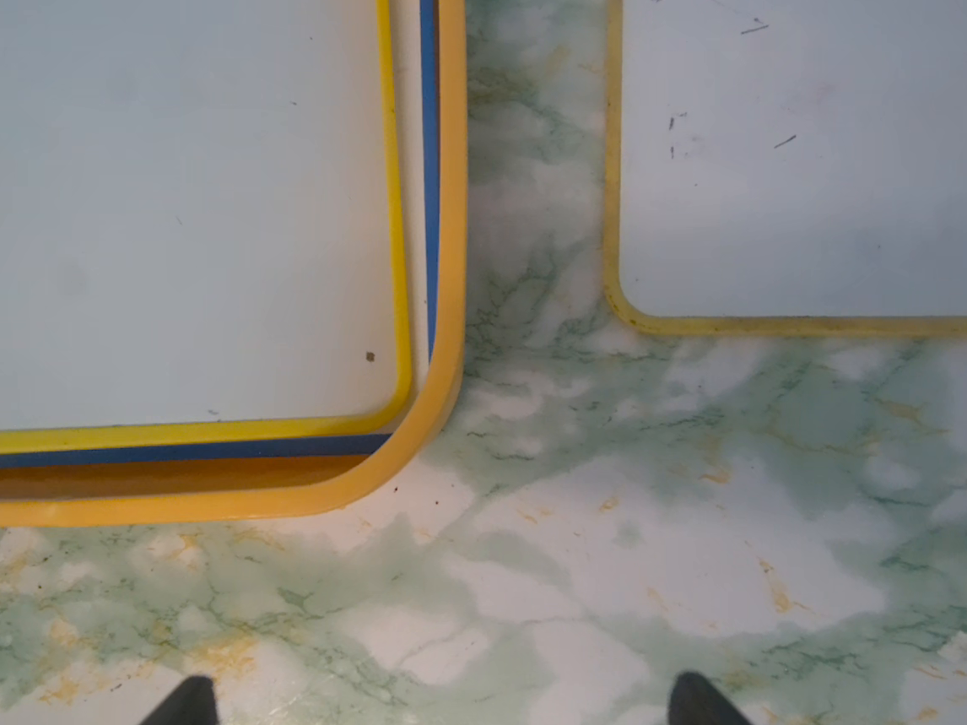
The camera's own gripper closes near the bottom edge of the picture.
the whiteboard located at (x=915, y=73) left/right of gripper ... right
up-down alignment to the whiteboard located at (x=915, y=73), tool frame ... up 9.1 centimetres
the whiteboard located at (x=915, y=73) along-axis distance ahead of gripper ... 16.7 centimetres
